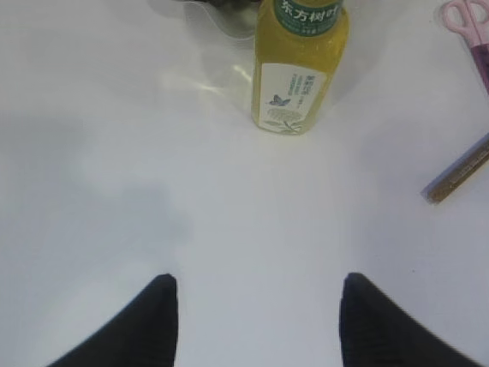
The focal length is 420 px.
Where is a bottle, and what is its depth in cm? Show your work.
Location: (301, 36)
Endpoints: (255, 64), (336, 68)
Apparent size = √((336 - 255)² + (68 - 64)²) = 81 px
Actual size ≈ 5.3 cm
Depth = focal length · actual size / apparent size = 420 · 5.3 / 81 = 27.5 cm
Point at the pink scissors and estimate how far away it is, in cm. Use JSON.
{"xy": [472, 30], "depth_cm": 41.4}
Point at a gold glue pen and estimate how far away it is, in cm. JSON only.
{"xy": [459, 173], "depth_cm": 37.8}
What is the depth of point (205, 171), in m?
0.381
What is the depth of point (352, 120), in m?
0.395
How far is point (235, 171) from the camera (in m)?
0.382
